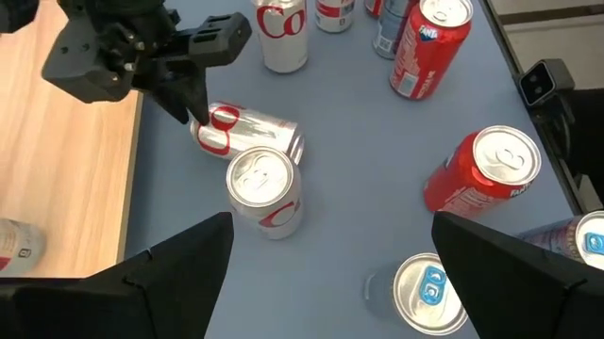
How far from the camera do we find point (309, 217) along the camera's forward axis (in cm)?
35.5

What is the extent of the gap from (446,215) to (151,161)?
373mm

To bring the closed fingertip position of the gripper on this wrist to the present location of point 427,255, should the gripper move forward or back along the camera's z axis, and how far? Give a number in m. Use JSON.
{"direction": "forward", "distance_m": 0.093}

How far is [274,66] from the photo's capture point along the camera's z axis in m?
0.429

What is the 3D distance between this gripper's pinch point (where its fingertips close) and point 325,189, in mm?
259

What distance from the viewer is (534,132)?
0.394 m

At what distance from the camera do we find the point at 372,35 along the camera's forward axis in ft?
1.539

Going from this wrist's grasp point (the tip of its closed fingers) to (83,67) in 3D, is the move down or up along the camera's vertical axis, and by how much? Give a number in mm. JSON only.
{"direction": "up", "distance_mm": 90}

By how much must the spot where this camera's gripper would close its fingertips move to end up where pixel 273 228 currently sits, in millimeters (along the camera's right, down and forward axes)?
(-40, 35, 183)

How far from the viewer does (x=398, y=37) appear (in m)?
0.407

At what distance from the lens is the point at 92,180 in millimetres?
326

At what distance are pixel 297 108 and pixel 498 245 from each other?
360mm

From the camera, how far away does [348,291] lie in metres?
0.322

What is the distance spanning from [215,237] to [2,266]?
30.9 centimetres

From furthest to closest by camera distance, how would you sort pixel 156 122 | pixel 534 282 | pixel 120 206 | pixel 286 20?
pixel 156 122 > pixel 286 20 > pixel 120 206 > pixel 534 282

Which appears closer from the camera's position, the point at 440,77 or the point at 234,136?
the point at 234,136

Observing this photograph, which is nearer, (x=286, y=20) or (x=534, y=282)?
(x=534, y=282)

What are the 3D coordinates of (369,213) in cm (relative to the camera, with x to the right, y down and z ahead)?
(7.5, 4.8, 35.6)

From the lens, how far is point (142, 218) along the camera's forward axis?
13.89 inches

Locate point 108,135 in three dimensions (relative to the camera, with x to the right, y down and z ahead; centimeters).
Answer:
(-22.7, -4.3, 34.9)

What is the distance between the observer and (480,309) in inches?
3.22

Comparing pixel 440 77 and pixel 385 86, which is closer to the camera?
pixel 440 77

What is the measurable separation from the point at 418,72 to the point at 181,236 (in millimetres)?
361

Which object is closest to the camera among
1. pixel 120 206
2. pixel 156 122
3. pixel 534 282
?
pixel 534 282

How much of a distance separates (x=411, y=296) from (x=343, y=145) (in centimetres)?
23.2

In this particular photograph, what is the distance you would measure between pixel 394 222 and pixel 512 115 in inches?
9.02

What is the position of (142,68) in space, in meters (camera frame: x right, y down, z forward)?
(-0.129, -0.083, 0.242)
